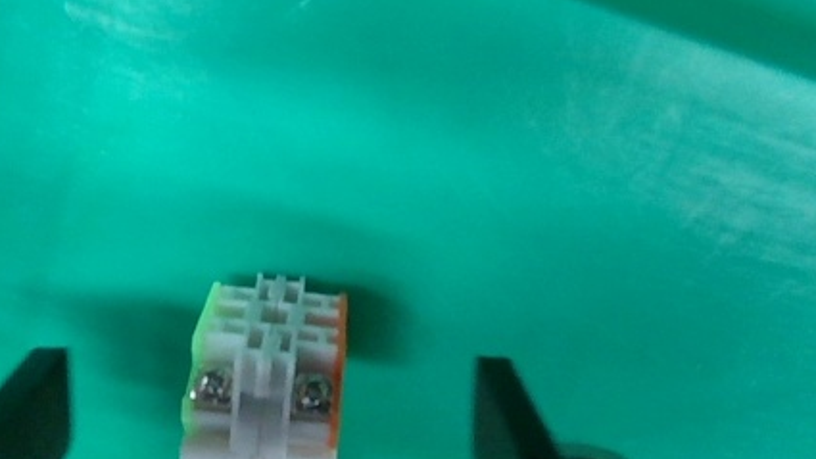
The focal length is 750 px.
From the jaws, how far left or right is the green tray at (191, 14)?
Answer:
left by 1.7 centimeters
